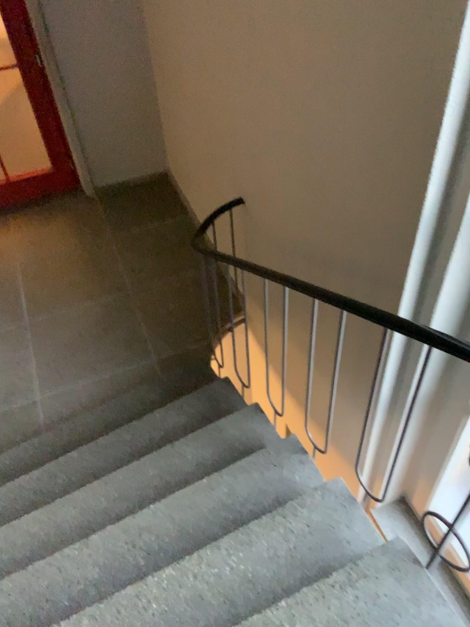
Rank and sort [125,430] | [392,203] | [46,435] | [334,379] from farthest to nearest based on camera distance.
[46,435] → [125,430] → [334,379] → [392,203]

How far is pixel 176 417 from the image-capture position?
9.25 ft

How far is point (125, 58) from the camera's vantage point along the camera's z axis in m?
4.11

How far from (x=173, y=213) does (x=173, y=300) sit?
1.03 meters

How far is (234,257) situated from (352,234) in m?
1.20

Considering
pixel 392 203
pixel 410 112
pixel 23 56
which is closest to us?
pixel 410 112

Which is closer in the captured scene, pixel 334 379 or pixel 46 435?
pixel 334 379

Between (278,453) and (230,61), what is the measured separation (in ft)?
5.93

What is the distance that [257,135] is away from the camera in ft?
8.15

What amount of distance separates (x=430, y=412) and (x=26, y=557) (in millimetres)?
1692

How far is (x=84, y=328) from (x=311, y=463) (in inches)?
80.6

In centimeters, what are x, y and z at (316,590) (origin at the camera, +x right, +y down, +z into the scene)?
(24, 82, 161)

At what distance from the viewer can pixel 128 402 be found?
3.12 metres

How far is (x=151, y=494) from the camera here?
91.4 inches

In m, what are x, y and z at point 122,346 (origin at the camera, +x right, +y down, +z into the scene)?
(-0.73, 0.21, 3.54)

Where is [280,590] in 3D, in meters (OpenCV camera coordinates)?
(0.15, 0.90, 1.77)

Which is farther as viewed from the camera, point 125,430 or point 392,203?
point 125,430

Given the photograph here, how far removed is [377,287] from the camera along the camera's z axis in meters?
1.84

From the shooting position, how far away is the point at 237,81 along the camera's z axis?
2.53 m

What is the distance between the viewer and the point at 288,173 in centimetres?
228

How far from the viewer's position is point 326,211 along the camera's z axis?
2.04 meters

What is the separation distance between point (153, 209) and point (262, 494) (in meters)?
3.00

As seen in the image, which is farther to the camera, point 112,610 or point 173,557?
point 173,557
